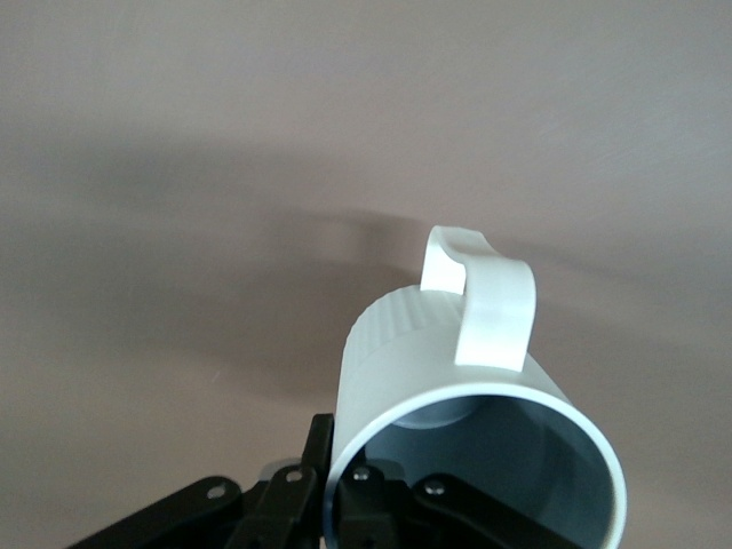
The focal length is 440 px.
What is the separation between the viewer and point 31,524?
307mm

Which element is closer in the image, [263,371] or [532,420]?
[532,420]

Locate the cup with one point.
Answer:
[475,395]

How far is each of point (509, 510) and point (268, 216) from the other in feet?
0.602

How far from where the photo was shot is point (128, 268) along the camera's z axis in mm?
251

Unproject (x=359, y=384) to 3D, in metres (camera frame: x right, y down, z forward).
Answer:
(-0.003, 0.033, 0.136)

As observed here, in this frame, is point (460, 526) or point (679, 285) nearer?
point (460, 526)

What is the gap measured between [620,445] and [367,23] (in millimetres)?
271

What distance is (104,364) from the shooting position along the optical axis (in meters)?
0.267

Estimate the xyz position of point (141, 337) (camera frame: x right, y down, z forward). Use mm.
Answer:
(-134, 36, 260)

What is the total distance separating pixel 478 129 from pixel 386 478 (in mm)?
169

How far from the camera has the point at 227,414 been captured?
272mm

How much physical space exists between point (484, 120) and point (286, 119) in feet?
0.323

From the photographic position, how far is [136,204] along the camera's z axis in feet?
0.789

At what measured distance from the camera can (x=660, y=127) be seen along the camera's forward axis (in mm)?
211

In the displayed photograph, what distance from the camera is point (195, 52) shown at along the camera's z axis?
0.217m

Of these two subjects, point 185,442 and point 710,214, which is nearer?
point 710,214

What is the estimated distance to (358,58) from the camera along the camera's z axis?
21.3cm
